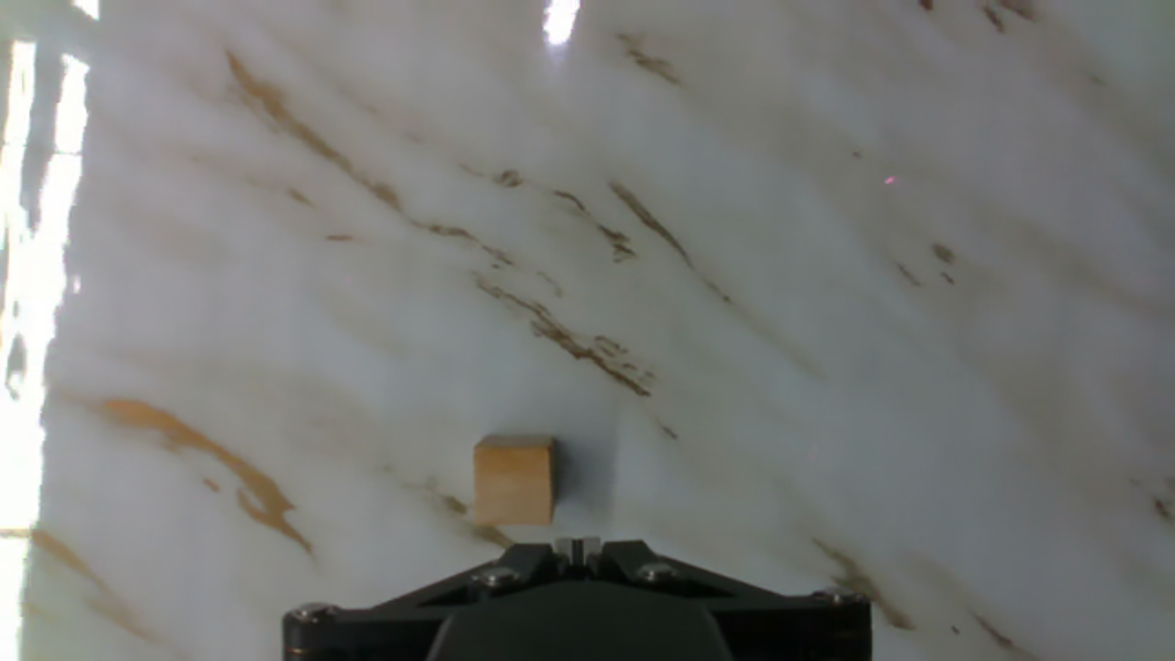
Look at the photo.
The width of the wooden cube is three centimetres.
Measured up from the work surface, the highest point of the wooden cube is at three centimetres.
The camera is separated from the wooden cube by thirty-two centimetres.
